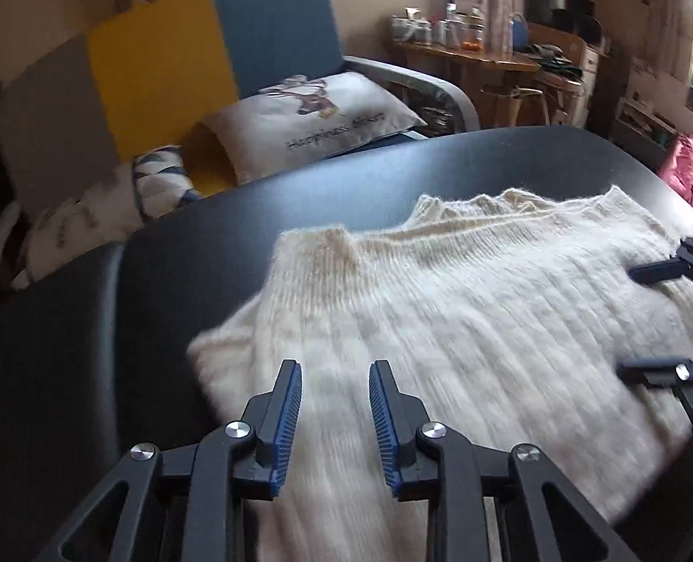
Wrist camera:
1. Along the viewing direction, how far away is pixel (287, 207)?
I'd say 29.7 centimetres.
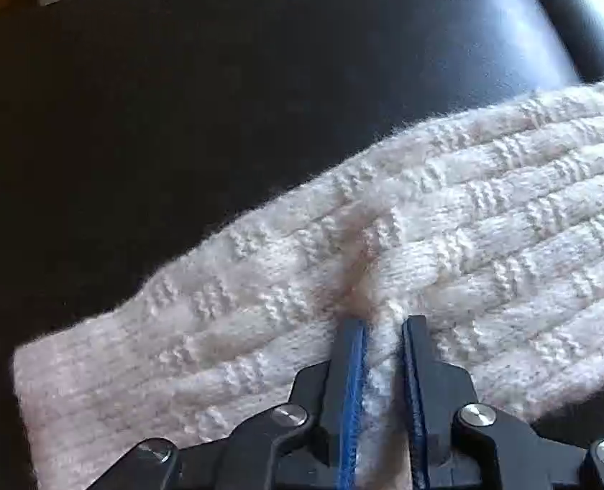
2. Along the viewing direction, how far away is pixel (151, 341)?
I'd say 14.6 centimetres.
